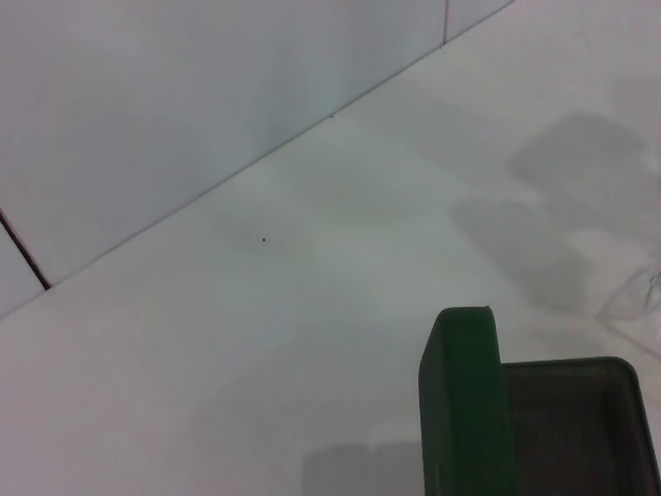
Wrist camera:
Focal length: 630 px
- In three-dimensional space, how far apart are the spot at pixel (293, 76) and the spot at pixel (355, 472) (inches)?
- 10.9 inches
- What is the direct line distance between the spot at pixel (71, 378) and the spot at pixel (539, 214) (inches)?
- 12.4 inches
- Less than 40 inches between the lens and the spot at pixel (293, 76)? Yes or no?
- Yes
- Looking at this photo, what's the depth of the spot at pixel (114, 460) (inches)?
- 13.2 inches
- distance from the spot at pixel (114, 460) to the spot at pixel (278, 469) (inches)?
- 3.5 inches
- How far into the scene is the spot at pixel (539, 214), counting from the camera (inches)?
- 16.8 inches
